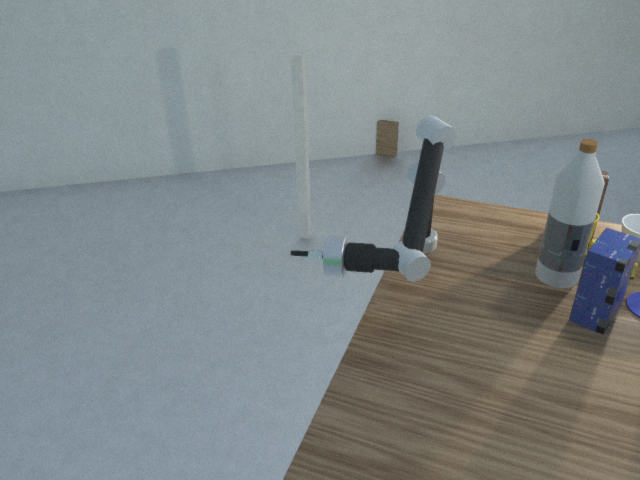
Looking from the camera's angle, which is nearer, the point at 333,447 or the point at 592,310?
the point at 333,447

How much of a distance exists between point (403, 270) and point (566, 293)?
14.36 inches

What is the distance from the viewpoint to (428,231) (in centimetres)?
137.9

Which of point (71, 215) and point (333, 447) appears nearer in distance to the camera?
point (333, 447)

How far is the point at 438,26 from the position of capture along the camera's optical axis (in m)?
3.550

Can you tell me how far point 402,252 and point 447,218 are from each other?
374mm

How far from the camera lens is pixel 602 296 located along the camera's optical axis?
1.128m

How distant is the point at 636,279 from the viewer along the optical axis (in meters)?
1.303

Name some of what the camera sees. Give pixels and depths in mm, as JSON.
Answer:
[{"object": "box", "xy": [604, 279], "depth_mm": 1110}]

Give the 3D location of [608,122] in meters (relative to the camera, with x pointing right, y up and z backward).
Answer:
(1.938, 0.789, -4.128)

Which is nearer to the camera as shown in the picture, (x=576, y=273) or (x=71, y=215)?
(x=576, y=273)

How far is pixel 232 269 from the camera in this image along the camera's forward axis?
9.596 feet

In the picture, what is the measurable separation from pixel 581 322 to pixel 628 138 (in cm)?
336.0

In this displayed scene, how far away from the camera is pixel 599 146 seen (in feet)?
13.000

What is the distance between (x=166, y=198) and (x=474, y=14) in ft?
6.775

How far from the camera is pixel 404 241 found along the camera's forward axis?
47.35 inches

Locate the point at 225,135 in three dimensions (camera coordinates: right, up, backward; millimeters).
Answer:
(-565, 624, -3672)

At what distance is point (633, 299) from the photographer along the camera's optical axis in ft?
4.076
